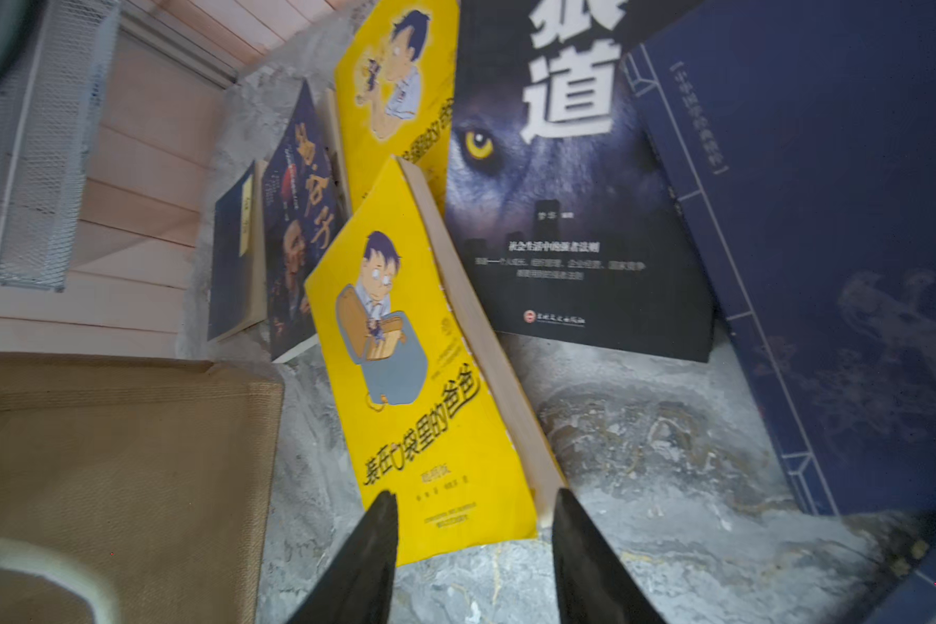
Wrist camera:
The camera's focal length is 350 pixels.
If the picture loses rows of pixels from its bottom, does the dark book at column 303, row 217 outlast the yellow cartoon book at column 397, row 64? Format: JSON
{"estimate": "no"}
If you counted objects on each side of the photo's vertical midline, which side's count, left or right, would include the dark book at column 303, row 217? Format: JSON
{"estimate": "left"}
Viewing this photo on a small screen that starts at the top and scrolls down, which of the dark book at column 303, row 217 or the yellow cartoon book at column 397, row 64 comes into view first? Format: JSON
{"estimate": "the yellow cartoon book"}
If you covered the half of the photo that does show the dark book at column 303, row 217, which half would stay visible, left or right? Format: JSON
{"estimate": "right"}
